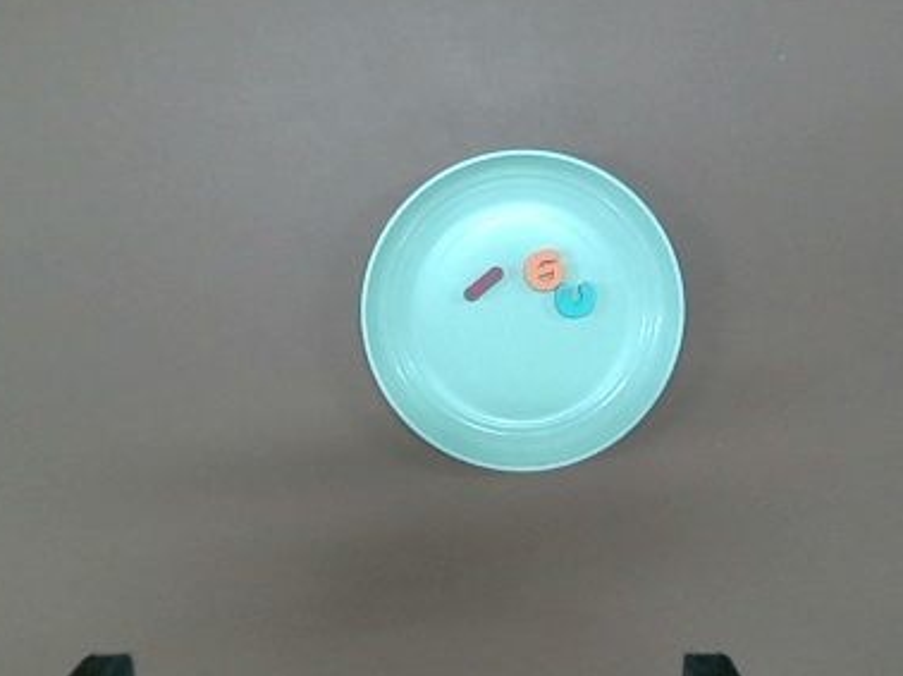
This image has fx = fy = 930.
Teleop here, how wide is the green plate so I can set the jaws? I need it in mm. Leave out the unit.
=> 196
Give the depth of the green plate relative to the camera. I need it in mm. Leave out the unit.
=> 588
